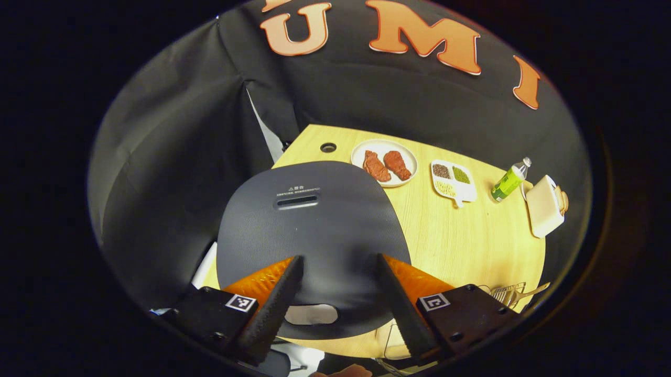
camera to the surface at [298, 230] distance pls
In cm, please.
Somewhere near 16.8 cm.
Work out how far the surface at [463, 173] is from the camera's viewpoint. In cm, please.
45.1 cm from the camera.
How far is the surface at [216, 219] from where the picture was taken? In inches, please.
About 32.5 in from the camera.
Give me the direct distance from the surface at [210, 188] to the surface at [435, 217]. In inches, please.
approx 39.0 in
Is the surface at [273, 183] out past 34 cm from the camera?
No.
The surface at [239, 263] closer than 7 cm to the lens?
No.
